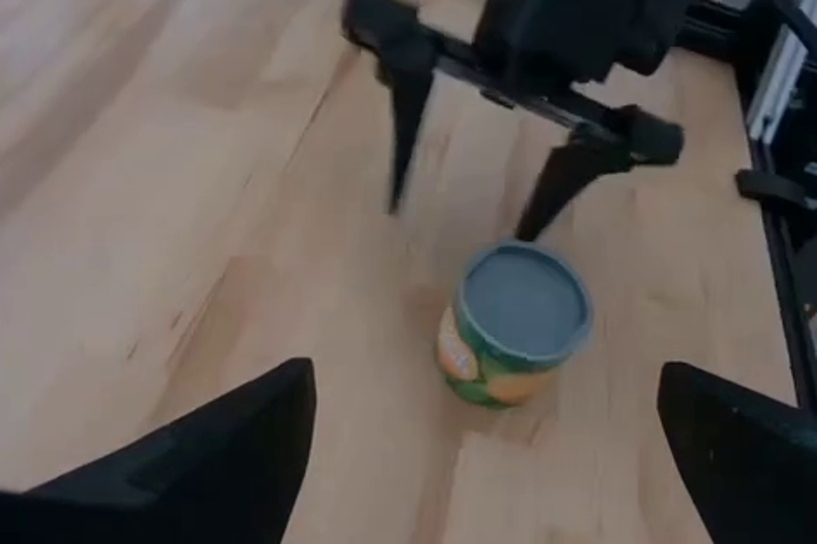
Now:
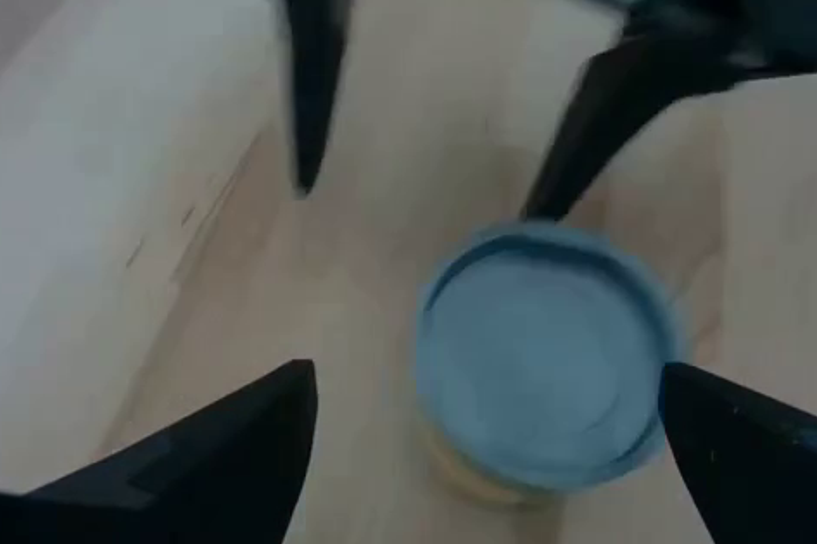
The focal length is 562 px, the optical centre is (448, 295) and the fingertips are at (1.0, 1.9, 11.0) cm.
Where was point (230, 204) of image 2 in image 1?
[209, 314]
